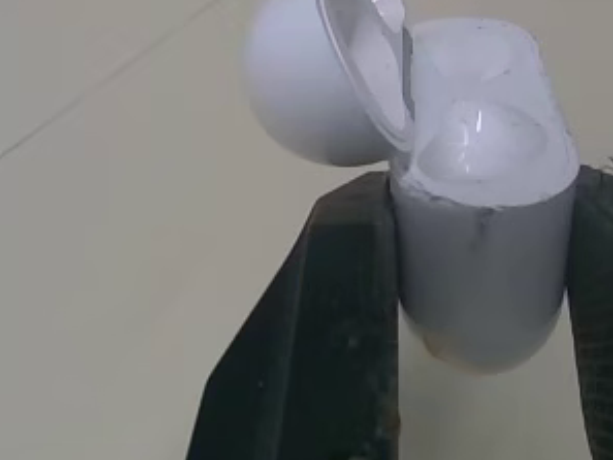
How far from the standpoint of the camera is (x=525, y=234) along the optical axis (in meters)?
0.080

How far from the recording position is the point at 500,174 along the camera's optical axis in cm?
7.9

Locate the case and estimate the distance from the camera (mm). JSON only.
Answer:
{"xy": [465, 252], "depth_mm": 81}

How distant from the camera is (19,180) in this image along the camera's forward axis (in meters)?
0.268

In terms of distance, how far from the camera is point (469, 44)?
0.096 meters

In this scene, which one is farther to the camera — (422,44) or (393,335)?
(422,44)

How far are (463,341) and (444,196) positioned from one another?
0.067 feet

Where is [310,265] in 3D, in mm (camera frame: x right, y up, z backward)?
(1, -3, -74)

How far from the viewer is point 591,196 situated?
8.0cm

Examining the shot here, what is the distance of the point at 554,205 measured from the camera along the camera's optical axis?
0.259 ft

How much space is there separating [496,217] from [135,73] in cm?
24.2

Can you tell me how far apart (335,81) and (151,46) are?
24.5cm

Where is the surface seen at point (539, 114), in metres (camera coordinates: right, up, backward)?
(0.025, 0.012, -0.086)

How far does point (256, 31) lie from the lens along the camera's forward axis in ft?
0.278

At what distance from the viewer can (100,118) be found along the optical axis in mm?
282
